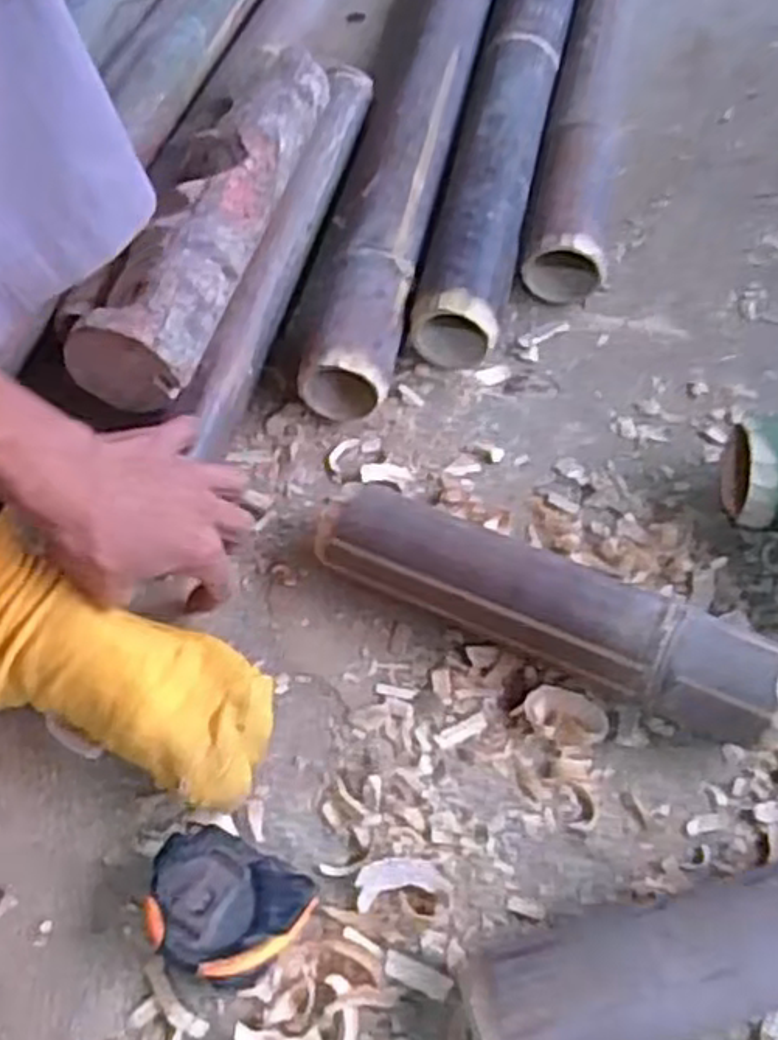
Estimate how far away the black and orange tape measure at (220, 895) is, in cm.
45.4
